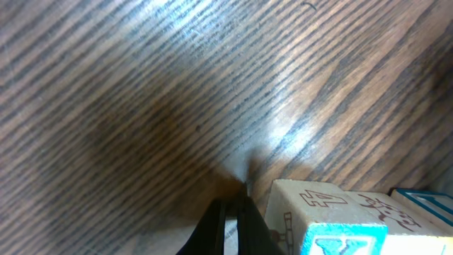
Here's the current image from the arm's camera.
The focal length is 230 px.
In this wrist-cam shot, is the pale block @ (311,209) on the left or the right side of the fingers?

Right.

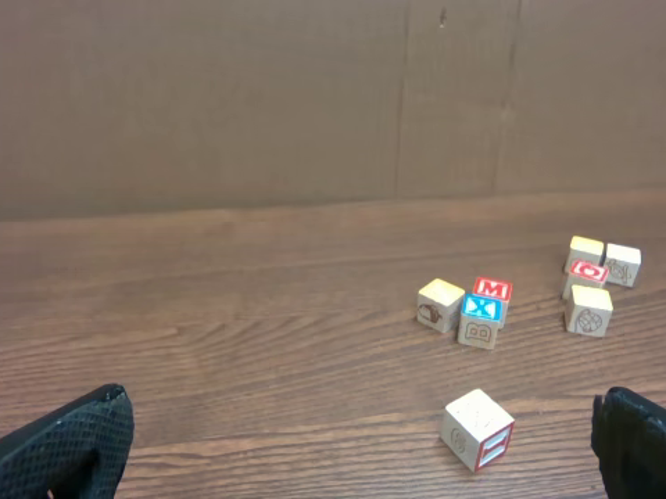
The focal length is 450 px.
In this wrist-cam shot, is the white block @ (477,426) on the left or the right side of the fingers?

Right.

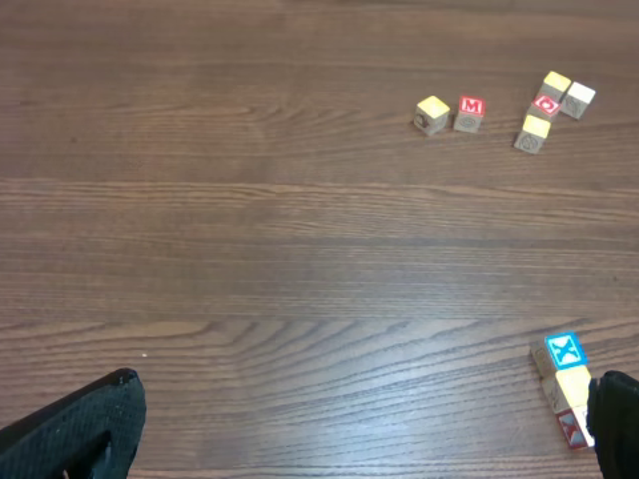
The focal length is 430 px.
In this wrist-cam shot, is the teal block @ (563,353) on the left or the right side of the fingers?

Right.

